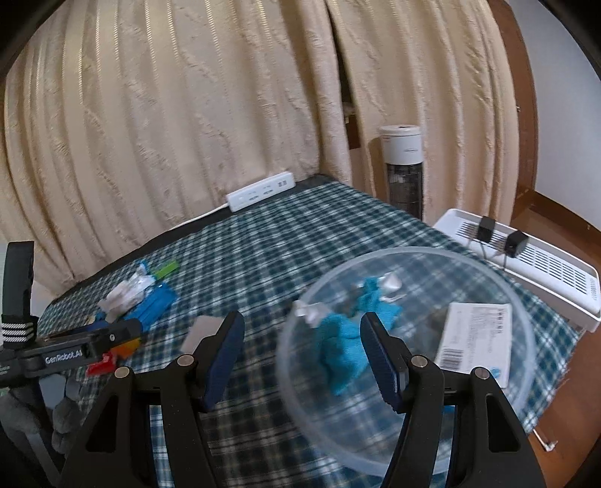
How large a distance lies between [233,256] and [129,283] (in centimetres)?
20.3

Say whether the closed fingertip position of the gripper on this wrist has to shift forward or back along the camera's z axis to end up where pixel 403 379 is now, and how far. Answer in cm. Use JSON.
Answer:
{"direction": "back", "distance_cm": 6.5}

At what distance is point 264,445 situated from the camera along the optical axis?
137mm

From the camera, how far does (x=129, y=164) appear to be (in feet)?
1.430

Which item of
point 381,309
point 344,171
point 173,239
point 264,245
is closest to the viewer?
point 381,309

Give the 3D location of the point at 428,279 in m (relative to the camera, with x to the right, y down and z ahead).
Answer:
(0.146, 0.028, 0.237)

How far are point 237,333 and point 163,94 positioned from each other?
1.948 feet

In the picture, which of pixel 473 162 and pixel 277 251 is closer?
pixel 277 251

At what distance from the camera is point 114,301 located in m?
0.298

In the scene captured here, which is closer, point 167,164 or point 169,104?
point 169,104

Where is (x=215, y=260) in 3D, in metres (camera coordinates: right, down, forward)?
(-0.154, 0.011, 0.395)

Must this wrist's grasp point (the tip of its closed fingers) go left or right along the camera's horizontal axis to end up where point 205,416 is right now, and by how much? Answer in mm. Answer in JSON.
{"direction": "left", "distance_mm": 91}

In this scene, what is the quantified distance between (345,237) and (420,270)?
137mm

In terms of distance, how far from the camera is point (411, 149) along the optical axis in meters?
0.509

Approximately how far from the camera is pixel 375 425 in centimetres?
13.4

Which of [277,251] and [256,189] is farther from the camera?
[256,189]

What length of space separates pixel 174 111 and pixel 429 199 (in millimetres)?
889

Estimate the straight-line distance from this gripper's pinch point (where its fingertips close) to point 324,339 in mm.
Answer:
41

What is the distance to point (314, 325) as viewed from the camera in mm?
171

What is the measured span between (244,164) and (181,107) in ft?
0.771

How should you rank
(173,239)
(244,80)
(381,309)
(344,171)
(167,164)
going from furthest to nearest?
1. (344,171)
2. (173,239)
3. (167,164)
4. (244,80)
5. (381,309)

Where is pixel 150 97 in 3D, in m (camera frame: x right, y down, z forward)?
(-0.366, -0.381, 0.372)

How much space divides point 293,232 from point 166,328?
26.2cm

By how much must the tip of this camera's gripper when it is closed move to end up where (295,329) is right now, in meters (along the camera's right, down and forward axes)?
(-0.006, 0.030, 0.068)

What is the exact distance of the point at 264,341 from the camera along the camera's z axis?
0.230 metres

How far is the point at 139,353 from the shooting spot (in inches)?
9.56

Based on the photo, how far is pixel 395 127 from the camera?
506mm
